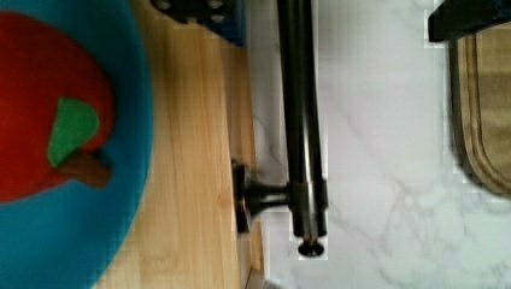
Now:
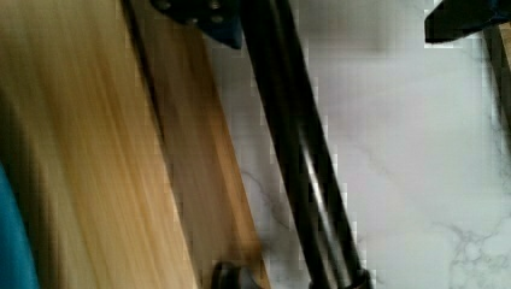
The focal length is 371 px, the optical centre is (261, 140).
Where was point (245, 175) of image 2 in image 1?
[256, 119]
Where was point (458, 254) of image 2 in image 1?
[398, 201]
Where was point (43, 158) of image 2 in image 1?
[154, 64]
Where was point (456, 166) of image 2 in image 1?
[409, 138]
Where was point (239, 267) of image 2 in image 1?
[243, 165]
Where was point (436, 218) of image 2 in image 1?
[388, 173]
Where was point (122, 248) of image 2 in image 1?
[190, 123]
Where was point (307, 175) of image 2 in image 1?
[302, 111]
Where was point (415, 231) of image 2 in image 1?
[370, 180]
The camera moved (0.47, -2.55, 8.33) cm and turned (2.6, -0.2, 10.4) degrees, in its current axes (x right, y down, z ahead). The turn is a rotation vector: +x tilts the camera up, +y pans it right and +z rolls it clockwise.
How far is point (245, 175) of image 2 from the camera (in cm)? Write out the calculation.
Match in image 1: (256, 119)
Lens distortion: small
Corrected for the turn = (256, 119) rotated by (-2.6, 0.2, -10.4) degrees = (255, 137)
Disparity in y = 137 - 175 = -38 px
Pixels from centre = 137 - 140 = -3 px
Depth = (focal length * move down - pixels from centre * move ahead) / disparity = (371 * (-2.55) - (-3) * 8.33) / (-38) = (-946.05 - (-24.99)) / (-38) = -921.06 / (-38) = 24.2 cm
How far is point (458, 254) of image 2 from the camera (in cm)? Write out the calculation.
Match in image 1: (398, 201)
Lens distortion: small
Corrected for the turn = (398, 201) rotated by (-2.6, 0.2, -10.4) degrees = (411, 192)
Disparity in y = 192 - 254 = -62 px
Pixels from centre = 192 - 140 = 52 px
Depth = (focal length * move down - pixels from centre * move ahead) / disparity = (371 * (-2.55) - 52 * 8.33) / (-62) = (-946.05 - 433.16) / (-62) = -1379.21 / (-62) = 22.2 cm
